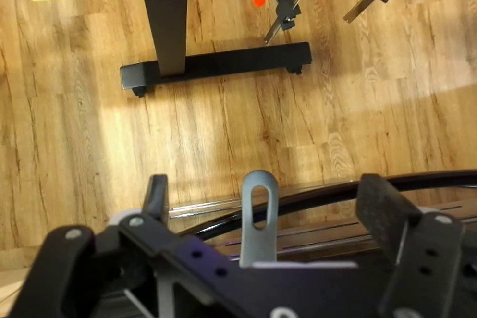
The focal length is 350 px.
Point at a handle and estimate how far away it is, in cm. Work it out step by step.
Location: (258, 246)
Edges: (241, 218), (277, 219)
Size in the image = √((277 - 241)² + (219 - 218)²) = 36 px
Physical size ≈ 2.7 cm
Depth = focal length · physical size / size in the image = 350 · 2.7 / 36 = 26.3 cm
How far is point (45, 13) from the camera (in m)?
1.266
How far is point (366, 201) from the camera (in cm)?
15.3
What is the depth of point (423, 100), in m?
1.334
